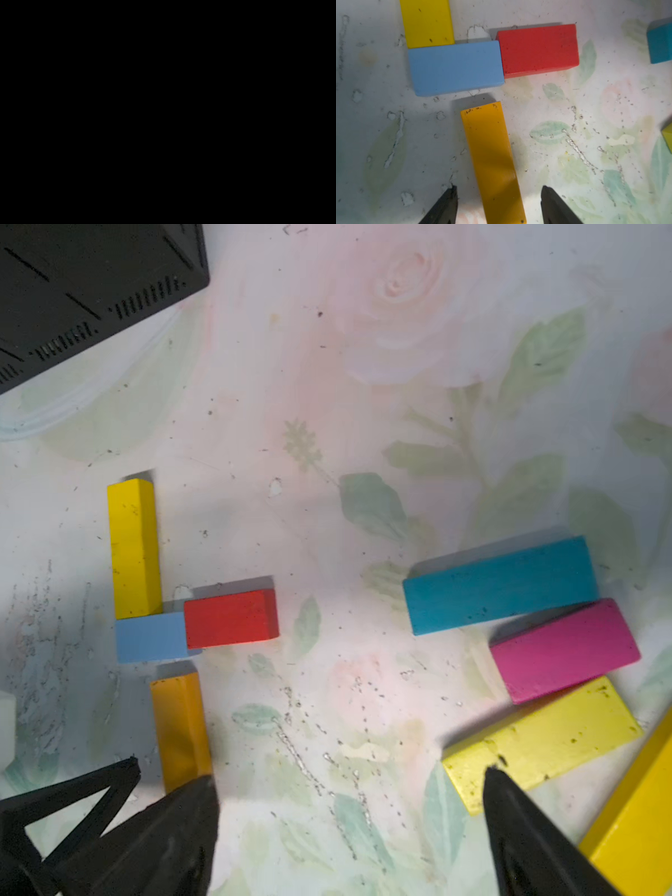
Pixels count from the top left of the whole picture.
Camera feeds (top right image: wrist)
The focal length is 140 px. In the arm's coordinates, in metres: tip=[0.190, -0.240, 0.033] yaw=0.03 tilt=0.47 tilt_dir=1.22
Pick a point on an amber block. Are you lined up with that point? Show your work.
Amber block: pixel (491, 160)
Going straight down, the gripper lands at: (499, 185)
Error right in the picture ≈ -0.005 m
Error up in the picture ≈ 0.017 m
Picture right, in the arm's axes = (cos(yaw), sin(yaw)) = (cos(0.03), sin(0.03)) = (1.000, 0.030)
Picture up, in the arm's axes = (-sin(yaw), cos(yaw)) = (-0.030, 1.000)
Move = error right × picture right + error up × picture up = -0.005 × (1.000, 0.030) + 0.017 × (-0.030, 1.000) = (-0.006, 0.017) m
Target = tip + move = (0.190, -0.240) + (-0.006, 0.017) = (0.184, -0.223) m
Length of the move = √((-0.006)² + 0.017²) = 0.018 m
Lined up (within 0.02 m)? 0.018 < 0.02, so yes
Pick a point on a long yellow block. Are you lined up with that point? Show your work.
Long yellow block: pixel (425, 8)
Going straight down, the gripper lands at: (499, 185)
Error right in the picture ≈ -0.046 m
Error up in the picture ≈ 0.108 m
Picture right, in the arm's axes = (cos(yaw), sin(yaw)) = (cos(0.03), sin(0.03)) = (1.000, 0.030)
Picture up, in the arm's axes = (-sin(yaw), cos(yaw)) = (-0.030, 1.000)
Move = error right × picture right + error up × picture up = -0.046 × (1.000, 0.030) + 0.108 × (-0.030, 1.000) = (-0.049, 0.107) m
Target = tip + move = (0.190, -0.240) + (-0.049, 0.107) = (0.141, -0.133) m
Length of the move = √((-0.049)² + 0.107²) = 0.118 m
Lined up (within 0.02 m)? 0.118 ≥ 0.02, so no
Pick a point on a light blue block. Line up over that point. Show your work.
Light blue block: pixel (455, 68)
Going straight down, the gripper lands at: (499, 185)
Error right in the picture ≈ -0.028 m
Error up in the picture ≈ 0.074 m
Picture right, in the arm's axes = (cos(yaw), sin(yaw)) = (cos(0.03), sin(0.03)) = (1.000, 0.030)
Picture up, in the arm's axes = (-sin(yaw), cos(yaw)) = (-0.030, 1.000)
Move = error right × picture right + error up × picture up = -0.028 × (1.000, 0.030) + 0.074 × (-0.030, 1.000) = (-0.030, 0.073) m
Target = tip + move = (0.190, -0.240) + (-0.030, 0.073) = (0.160, -0.167) m
Length of the move = √((-0.030)² + 0.073²) = 0.079 m
Already lined up (within 0.02 m)? 0.079 ≥ 0.02, so no
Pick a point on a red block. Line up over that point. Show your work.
Red block: pixel (539, 49)
Going straight down, the gripper lands at: (499, 185)
Error right in the picture ≈ 0.030 m
Error up in the picture ≈ 0.087 m
Picture right, in the arm's axes = (cos(yaw), sin(yaw)) = (cos(0.03), sin(0.03)) = (1.000, 0.030)
Picture up, in the arm's axes = (-sin(yaw), cos(yaw)) = (-0.030, 1.000)
Move = error right × picture right + error up × picture up = 0.030 × (1.000, 0.030) + 0.087 × (-0.030, 1.000) = (0.027, 0.088) m
Target = tip + move = (0.190, -0.240) + (0.027, 0.088) = (0.217, -0.152) m
Length of the move = √(0.027² + 0.088²) = 0.092 m
Already lined up (within 0.02 m)? 0.092 ≥ 0.02, so no
